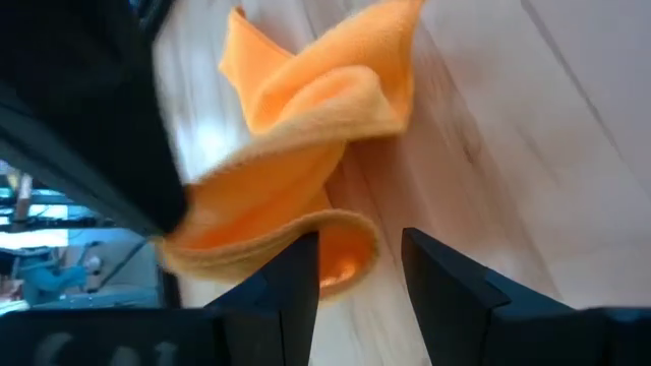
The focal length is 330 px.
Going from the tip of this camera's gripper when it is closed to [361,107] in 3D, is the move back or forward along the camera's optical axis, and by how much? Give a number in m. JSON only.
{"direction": "forward", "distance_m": 0.027}

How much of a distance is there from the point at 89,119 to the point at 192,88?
1.323 feet

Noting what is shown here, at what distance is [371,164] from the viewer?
0.217 metres

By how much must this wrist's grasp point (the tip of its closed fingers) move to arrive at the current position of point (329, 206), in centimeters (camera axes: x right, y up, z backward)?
(-1.0, 0.4, -12.9)

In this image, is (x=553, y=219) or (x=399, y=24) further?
(x=399, y=24)

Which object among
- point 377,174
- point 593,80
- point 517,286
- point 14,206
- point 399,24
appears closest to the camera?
point 517,286

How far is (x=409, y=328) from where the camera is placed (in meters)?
0.191

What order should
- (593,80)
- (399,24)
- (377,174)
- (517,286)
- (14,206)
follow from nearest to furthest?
(517,286) → (593,80) → (399,24) → (377,174) → (14,206)

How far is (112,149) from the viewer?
0.219 feet

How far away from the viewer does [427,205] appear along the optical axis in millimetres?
188

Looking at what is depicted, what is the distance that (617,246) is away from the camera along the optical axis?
0.129 metres

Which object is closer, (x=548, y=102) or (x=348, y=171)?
(x=548, y=102)

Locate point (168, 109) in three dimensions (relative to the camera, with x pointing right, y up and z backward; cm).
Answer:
(-23.6, 11.4, -48.4)

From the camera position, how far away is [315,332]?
9.57 inches

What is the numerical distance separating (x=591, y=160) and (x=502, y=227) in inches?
1.81

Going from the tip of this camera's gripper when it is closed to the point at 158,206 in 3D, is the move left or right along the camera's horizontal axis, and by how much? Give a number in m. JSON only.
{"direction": "left", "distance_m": 0.050}

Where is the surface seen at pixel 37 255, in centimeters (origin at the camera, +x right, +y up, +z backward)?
(-306.0, -72.7, -342.1)

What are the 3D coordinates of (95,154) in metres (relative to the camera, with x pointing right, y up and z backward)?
(-0.045, 0.006, -0.064)

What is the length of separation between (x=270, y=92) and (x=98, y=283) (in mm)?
4463

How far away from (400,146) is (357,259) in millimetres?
108

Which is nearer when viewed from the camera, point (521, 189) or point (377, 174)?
point (521, 189)

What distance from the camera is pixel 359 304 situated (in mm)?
217

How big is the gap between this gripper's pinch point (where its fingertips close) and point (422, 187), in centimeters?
9.4

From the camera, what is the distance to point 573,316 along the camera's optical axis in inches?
1.56

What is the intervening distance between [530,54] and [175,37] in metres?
0.484

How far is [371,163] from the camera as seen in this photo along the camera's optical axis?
0.712 feet

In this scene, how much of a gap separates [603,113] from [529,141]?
2.9 centimetres
